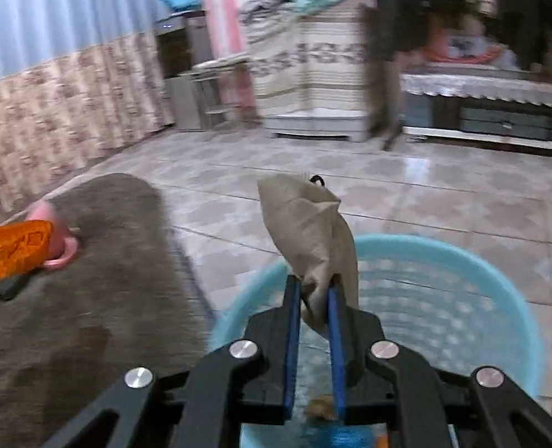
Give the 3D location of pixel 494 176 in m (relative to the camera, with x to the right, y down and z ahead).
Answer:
(0.994, -0.203, 1.326)

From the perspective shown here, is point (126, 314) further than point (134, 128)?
No

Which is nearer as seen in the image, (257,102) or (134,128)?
(257,102)

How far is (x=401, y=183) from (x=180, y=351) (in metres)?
1.37

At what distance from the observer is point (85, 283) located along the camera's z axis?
32.7 centimetres

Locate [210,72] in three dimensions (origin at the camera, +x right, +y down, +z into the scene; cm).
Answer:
(-54.0, -117.2, 247.6)

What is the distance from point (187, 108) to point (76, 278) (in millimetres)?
2670

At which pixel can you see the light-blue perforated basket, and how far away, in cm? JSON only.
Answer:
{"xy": [505, 303], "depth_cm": 23.2}

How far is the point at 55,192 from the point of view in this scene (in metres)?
2.20

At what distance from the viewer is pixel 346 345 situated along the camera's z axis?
8.3cm

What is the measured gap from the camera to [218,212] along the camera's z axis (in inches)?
59.64

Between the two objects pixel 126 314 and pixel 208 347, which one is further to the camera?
pixel 126 314

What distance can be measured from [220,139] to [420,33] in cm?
156.1

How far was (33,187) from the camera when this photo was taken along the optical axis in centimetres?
213.6

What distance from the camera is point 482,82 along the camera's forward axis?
4.640 feet

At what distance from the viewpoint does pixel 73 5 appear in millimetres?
1928

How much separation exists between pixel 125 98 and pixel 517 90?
285.3cm

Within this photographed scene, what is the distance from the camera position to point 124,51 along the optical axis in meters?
2.43
